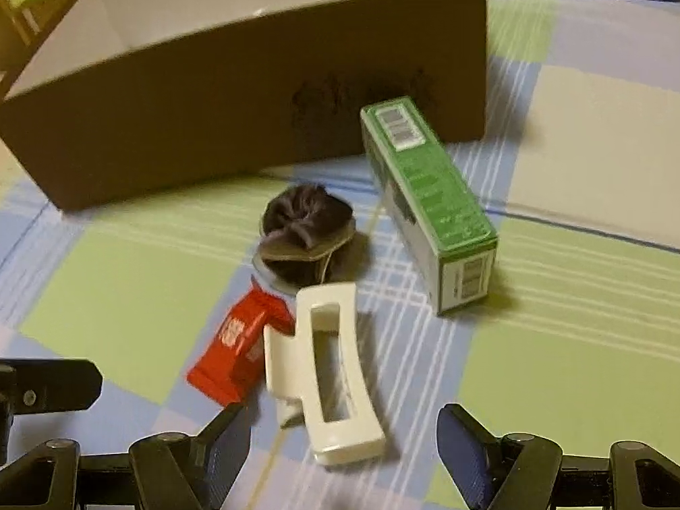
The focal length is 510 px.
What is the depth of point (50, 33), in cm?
34.7
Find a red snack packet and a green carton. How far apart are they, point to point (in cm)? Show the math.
Red snack packet: pixel (230, 367), depth ≈ 24.0 cm
Green carton: pixel (451, 239), depth ≈ 22.3 cm
Gap in the image plane ≈ 12.0 cm
Depth gap = 24.0 - 22.3 = 1.7 cm
Distance = √(gap in the image plane² + depth gap²) = √(12.0² + 1.7²) = 12.1 cm
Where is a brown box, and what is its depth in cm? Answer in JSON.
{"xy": [237, 50], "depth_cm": 26.1}
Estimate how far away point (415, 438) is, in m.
0.23
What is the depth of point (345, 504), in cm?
21.8
